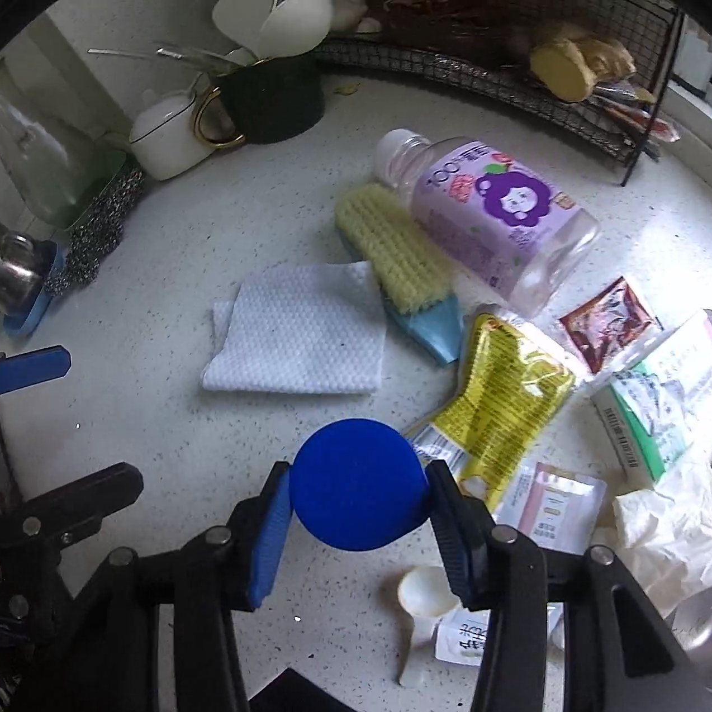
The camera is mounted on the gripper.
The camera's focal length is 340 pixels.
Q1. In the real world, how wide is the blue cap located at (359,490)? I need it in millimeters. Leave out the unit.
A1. 41

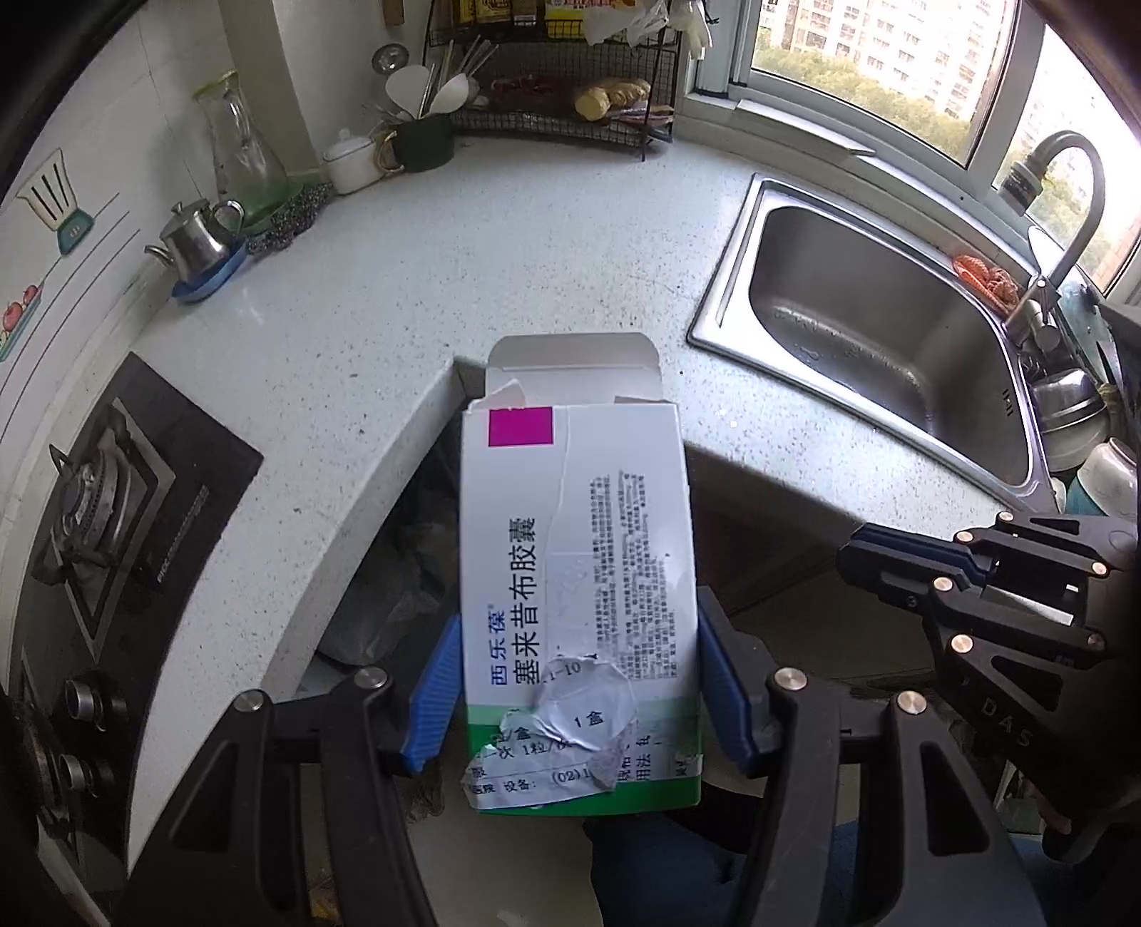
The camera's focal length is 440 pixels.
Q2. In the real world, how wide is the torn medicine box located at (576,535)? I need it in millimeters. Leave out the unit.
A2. 55

